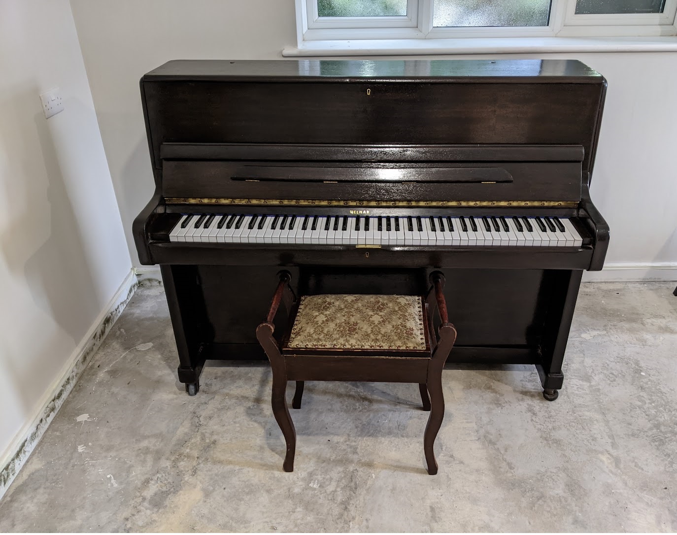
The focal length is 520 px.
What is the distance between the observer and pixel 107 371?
2.11 metres

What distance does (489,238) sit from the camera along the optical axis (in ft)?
5.06

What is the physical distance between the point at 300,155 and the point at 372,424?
0.96 m

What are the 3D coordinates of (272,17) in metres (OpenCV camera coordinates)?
(-0.27, -1.01, 2.09)

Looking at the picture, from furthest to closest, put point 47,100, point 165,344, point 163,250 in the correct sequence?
point 165,344
point 47,100
point 163,250

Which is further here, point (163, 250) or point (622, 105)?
point (622, 105)

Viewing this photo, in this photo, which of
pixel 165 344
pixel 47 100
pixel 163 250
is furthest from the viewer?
pixel 165 344

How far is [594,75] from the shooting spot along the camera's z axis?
1.61m

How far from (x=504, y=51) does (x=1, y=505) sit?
2436 millimetres

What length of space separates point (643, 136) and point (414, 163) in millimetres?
1300

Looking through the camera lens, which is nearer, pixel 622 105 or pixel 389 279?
pixel 389 279

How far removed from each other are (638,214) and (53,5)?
2.68 meters

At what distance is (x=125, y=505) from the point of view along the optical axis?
1.56 m

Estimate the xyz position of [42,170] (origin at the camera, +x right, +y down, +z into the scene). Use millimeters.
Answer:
(-1089, -358, 1896)

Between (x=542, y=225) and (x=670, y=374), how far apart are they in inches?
38.4

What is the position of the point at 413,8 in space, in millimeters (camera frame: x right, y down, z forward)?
(336, -1160, 2307)

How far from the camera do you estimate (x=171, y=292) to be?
1797mm

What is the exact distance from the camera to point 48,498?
159 centimetres

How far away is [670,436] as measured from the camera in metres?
1.76

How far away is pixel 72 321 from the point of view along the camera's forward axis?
6.82 feet

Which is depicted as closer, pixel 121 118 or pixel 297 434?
pixel 297 434

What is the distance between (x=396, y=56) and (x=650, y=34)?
3.82 feet

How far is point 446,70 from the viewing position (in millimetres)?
1713
